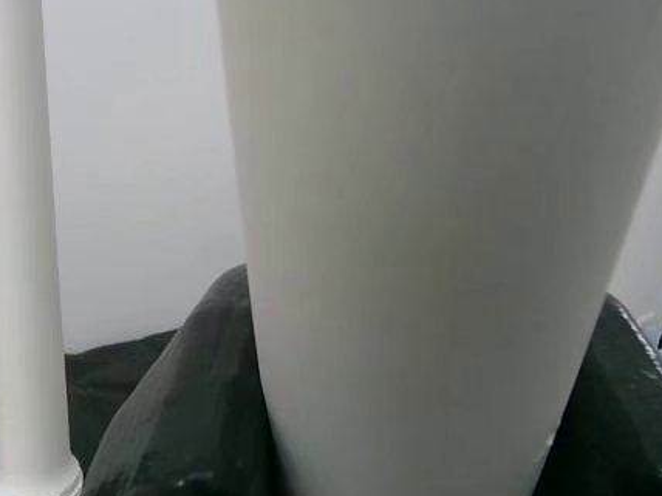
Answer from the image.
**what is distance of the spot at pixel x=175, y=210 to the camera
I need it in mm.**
about 567 millimetres

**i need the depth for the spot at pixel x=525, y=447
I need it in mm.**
about 61 millimetres

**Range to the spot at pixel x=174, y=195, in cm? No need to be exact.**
about 56 centimetres

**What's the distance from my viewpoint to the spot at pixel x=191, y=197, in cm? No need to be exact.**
about 57 centimetres

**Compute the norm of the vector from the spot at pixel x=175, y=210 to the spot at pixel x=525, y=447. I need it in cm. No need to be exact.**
about 53 centimetres

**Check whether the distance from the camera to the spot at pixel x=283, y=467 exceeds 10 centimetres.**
no

